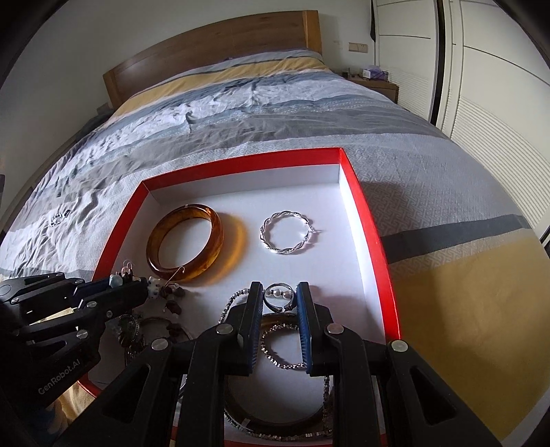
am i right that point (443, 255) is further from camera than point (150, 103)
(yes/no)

No.

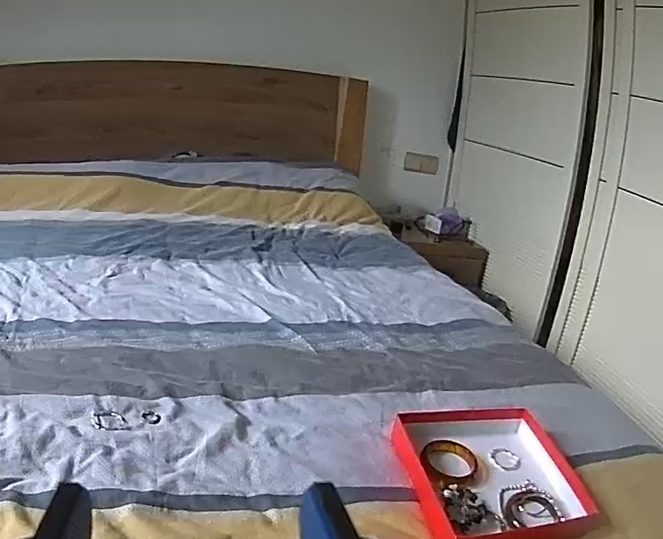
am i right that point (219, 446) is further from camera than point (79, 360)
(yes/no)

No.

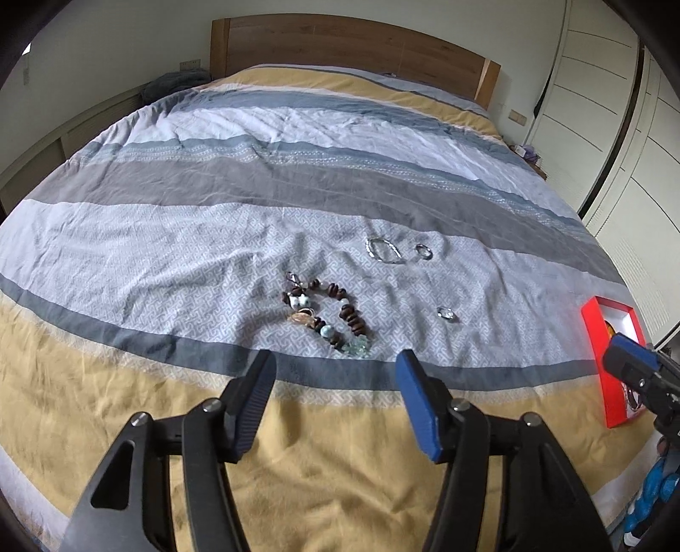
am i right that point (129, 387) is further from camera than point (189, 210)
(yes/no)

No.

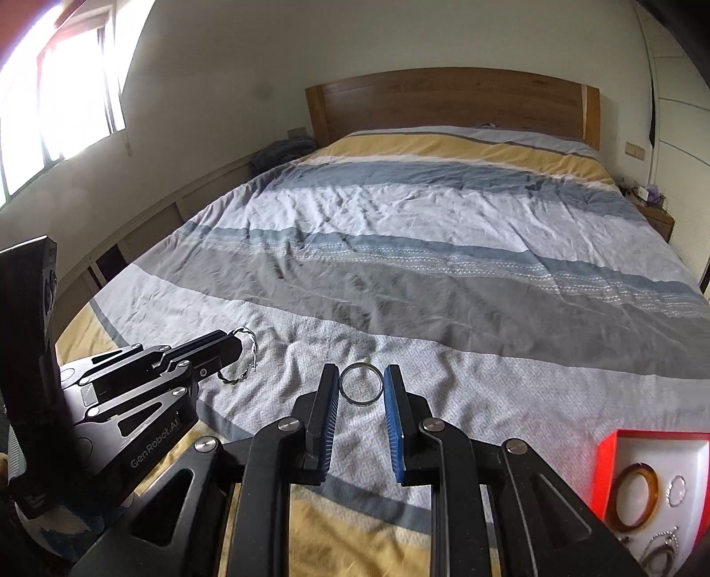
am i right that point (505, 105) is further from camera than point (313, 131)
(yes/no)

No.

